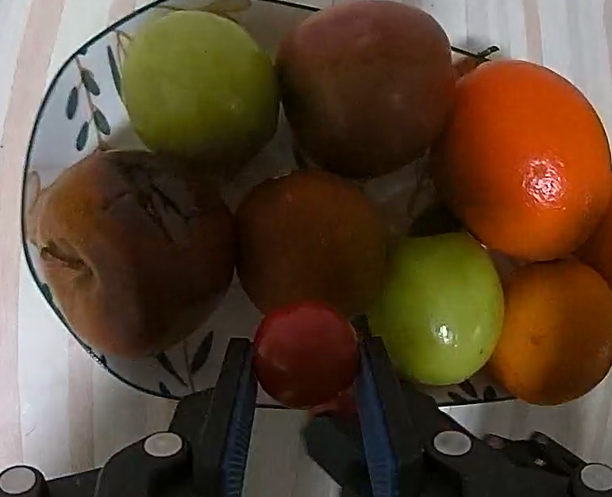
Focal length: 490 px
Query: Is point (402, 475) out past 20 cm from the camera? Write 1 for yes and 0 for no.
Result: 0
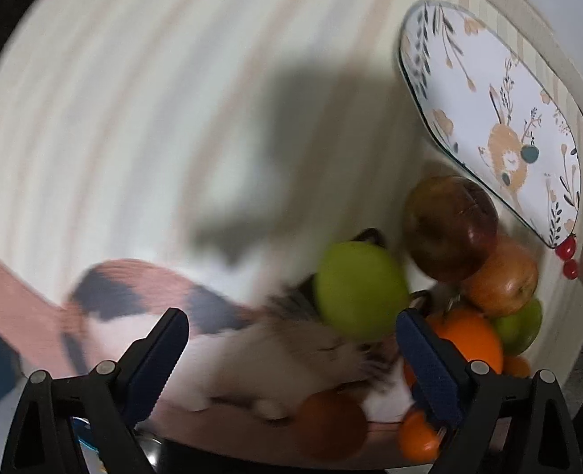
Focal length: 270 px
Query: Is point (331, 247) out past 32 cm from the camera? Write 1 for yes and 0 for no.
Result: 0
